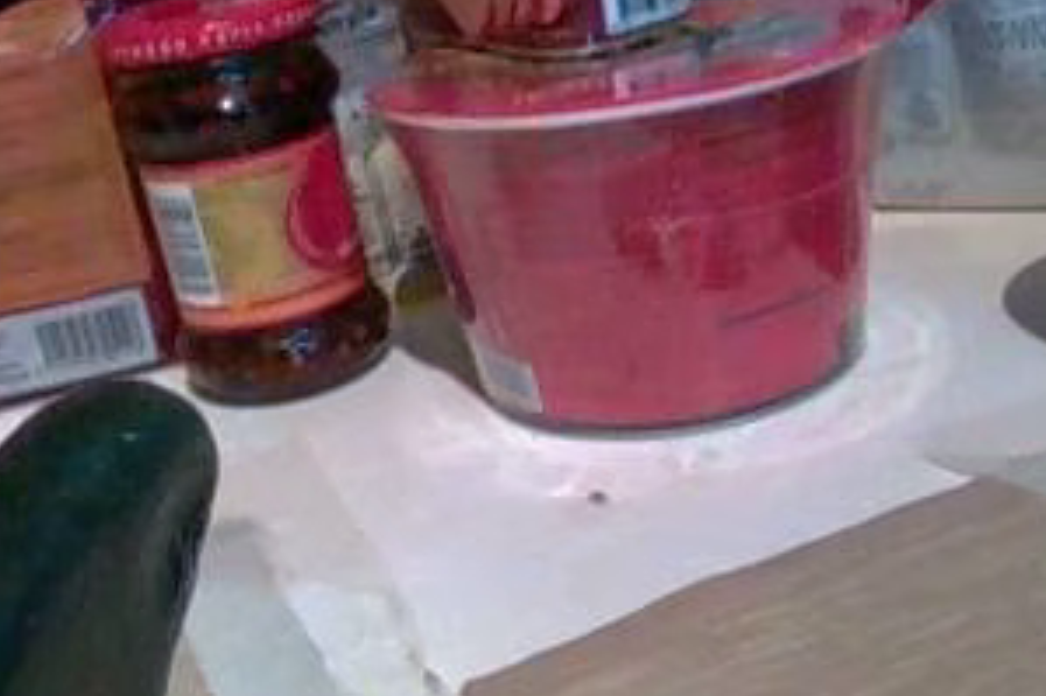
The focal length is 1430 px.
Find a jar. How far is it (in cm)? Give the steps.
Position in the image: (218, 71)
Endpoints: (152, 214), (340, 175)
Size in the image = √((340 − 152)² + (214 − 175)²) = 192 px
Physical size ≈ 5.0 cm
Depth = focal length × physical size / size in the image = 1430 × 5.0 / 192 = 37.2 cm
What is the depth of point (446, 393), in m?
0.382
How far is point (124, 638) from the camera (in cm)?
8.4
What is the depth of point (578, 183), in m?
0.307
